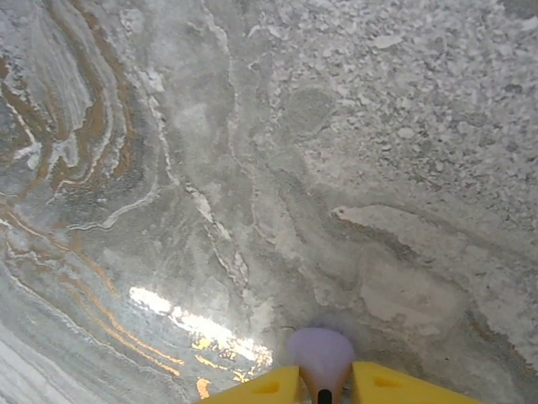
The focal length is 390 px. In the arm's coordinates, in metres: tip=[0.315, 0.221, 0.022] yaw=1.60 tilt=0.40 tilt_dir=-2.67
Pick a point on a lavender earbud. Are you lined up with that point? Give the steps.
Lavender earbud: at (321, 358)
Spot straight below the gripper: (327, 382)
Error right in the picture ≈ -0.002 m
Error up in the picture ≈ 0.006 m
Picture right, in the arm's axes = (cos(yaw), sin(yaw)) = (cos(1.60), sin(1.60)) = (-0.029, 1.000)
Picture up, in the arm's axes = (-sin(yaw), cos(yaw)) = (-1.000, -0.029)
Move = error right × picture right + error up × picture up = -0.002 × (-0.029, 1.000) + 0.006 × (-1.000, -0.029) = (-0.006, -0.002) m
Goal = tip + move = (0.315, 0.221) + (-0.006, -0.002) = (0.309, 0.219) m
Distance to move = √((-0.006)² + (-0.002)²) = 0.006 m
Lined up (within 0.02 m)? 0.006 < 0.02, so yes
